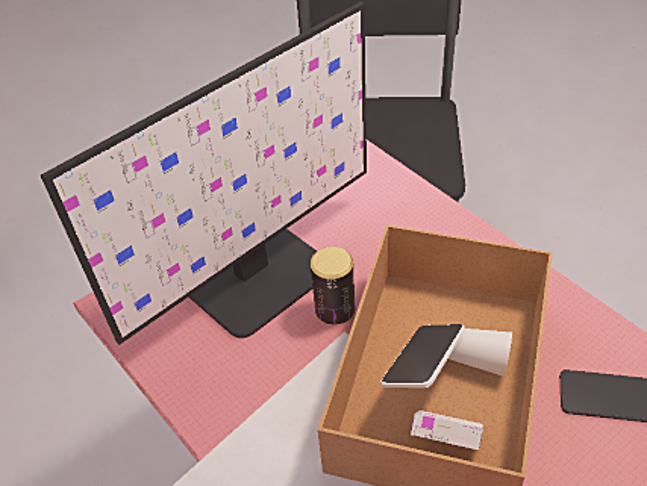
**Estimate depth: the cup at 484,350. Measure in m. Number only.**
1.055

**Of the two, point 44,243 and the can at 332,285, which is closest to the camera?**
can at 332,285

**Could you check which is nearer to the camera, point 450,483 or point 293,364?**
point 450,483

